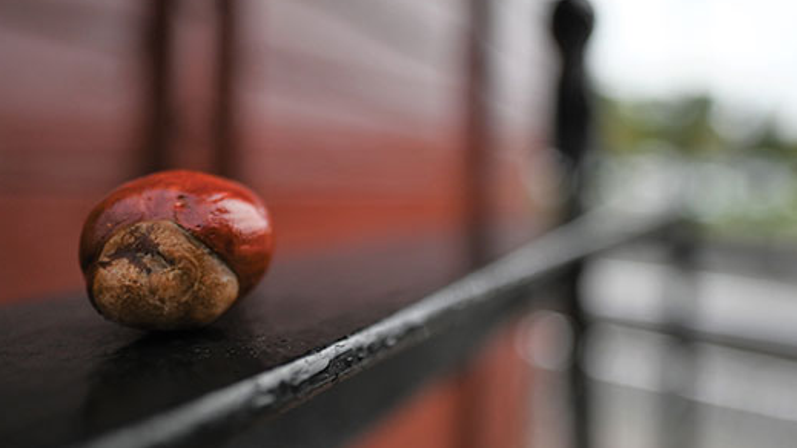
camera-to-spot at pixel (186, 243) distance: 11cm
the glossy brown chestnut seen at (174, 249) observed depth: 11cm
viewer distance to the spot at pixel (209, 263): 11cm
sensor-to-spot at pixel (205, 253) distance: 11cm
